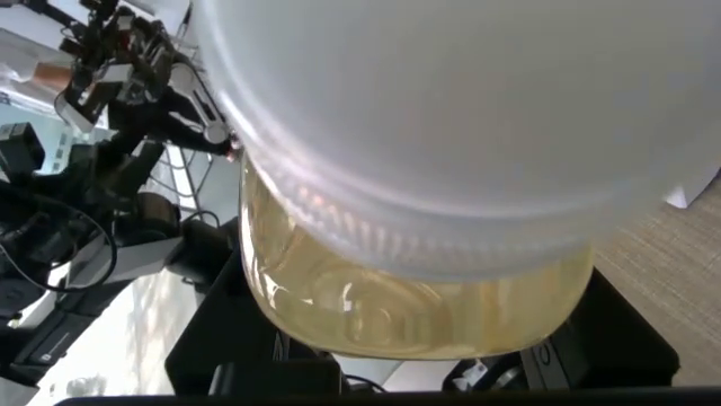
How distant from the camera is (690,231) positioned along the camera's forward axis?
248 mm

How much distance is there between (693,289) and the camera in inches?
9.42

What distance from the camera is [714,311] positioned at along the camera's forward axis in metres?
0.230

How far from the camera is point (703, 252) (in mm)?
240

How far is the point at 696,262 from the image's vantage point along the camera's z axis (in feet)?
0.792

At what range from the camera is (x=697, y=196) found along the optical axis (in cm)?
25.0

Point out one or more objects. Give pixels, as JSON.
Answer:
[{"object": "bottle", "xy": [417, 305]}]

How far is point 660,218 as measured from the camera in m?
0.261
